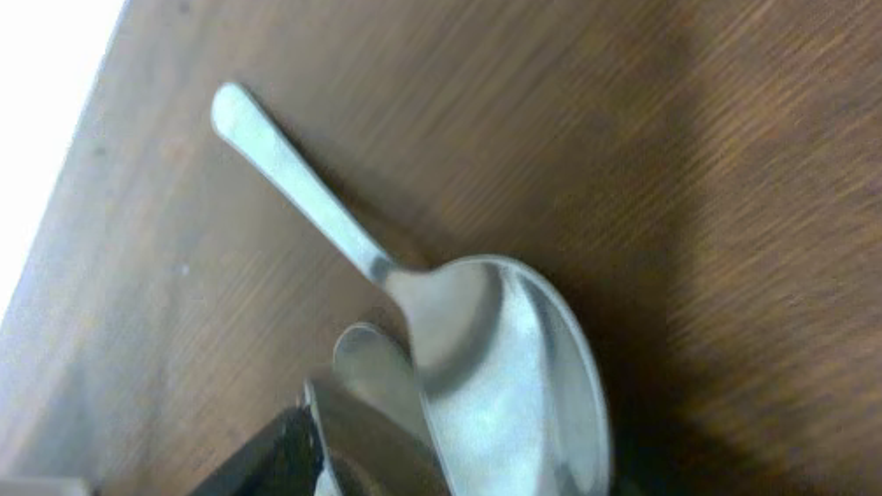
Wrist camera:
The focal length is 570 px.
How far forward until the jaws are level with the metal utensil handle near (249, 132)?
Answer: 11.4 cm
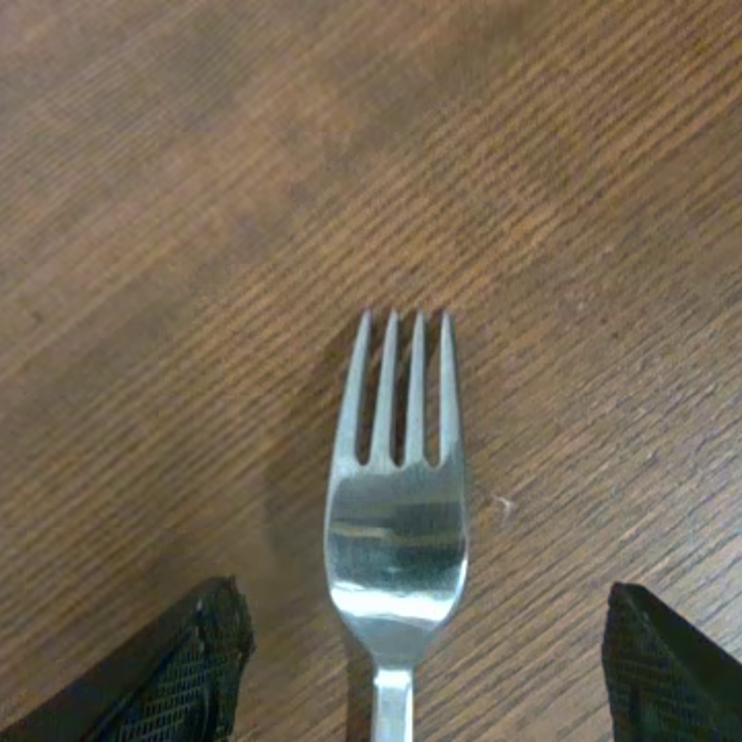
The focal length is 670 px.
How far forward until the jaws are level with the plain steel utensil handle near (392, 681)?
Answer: 2.3 cm
